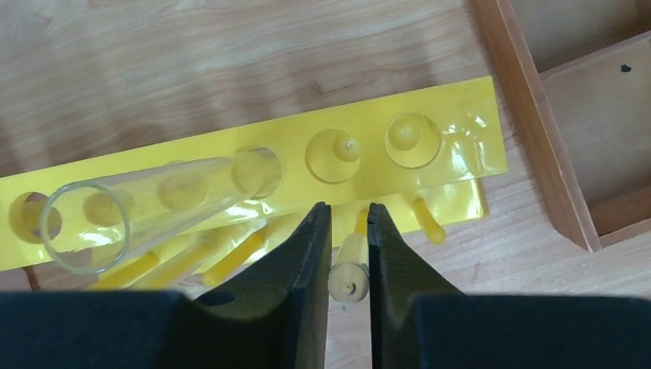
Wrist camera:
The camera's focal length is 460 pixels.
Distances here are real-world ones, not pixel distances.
[request] What's the straight distance from point (634, 124) over to point (404, 140)?
[reply] 16.0 centimetres
[request] Is the yellow rack at pixel (444, 127) nearer than 8 centimetres to the camera or not? Write 1 for yes and 0 for no.
[reply] 0
[request] What's the depth of the wooden organiser at pixel (518, 85) in this frame?
[reply] 21.8 centimetres
[request] What depth does the camera see point (36, 240) at?
[reply] 20.4 centimetres
[request] Report the depth value at point (566, 238).
[reply] 25.8 centimetres
[request] camera to point (198, 10) distance pls
[reply] 27.1 centimetres
[request] whether point (404, 140) is farther from the viewer than point (634, 124)
Write 1 for yes and 0 for no.
[reply] 0
[request] Estimate depth: point (387, 77).
[reply] 26.0 centimetres
